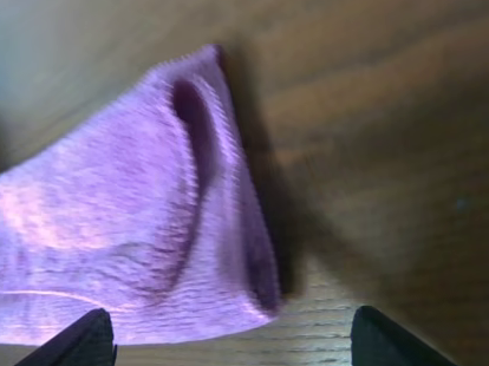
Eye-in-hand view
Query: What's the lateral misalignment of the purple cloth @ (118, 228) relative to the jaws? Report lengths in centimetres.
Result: 4.5 centimeters left.
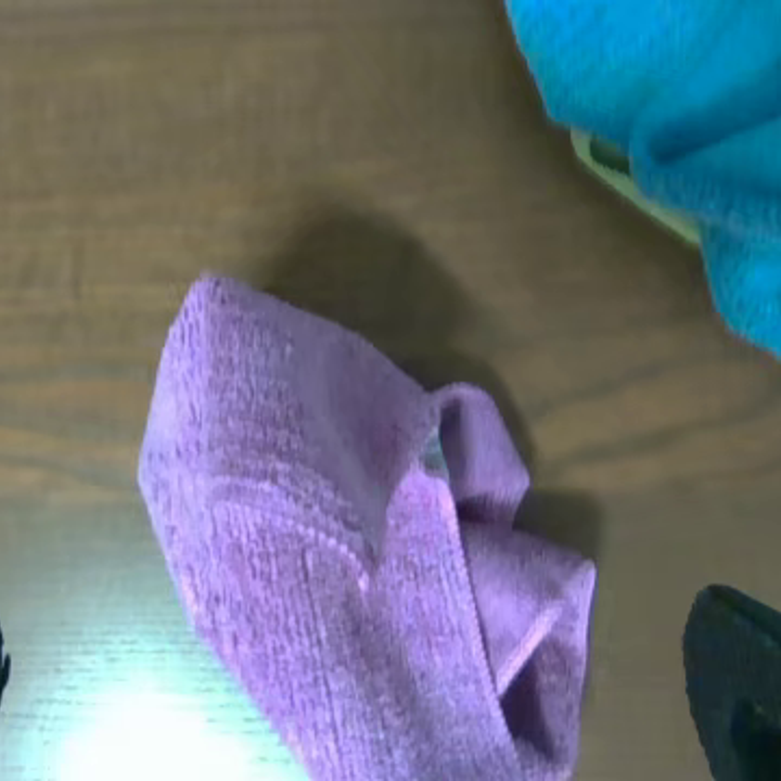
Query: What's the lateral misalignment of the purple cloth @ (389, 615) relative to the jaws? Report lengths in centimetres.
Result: 1.8 centimeters right.
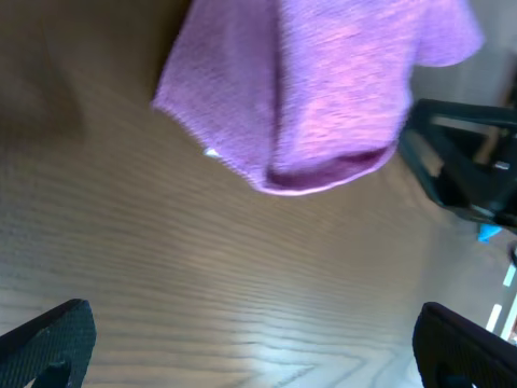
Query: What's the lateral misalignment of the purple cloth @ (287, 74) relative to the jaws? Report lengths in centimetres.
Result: 1.9 centimeters right.
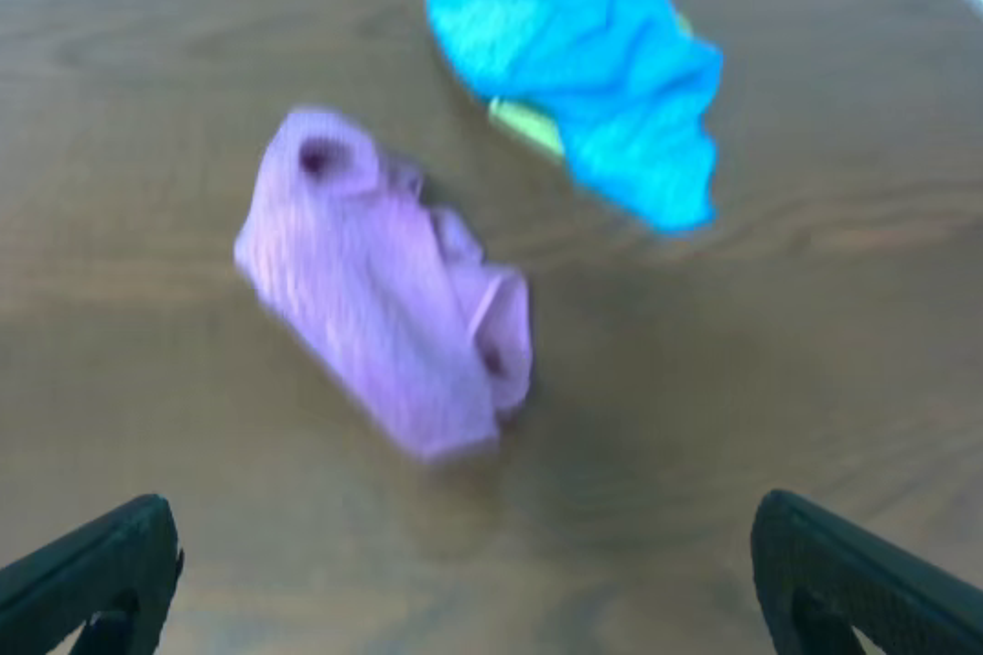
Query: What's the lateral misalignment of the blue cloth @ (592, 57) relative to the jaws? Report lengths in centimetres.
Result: 8.5 centimeters right.
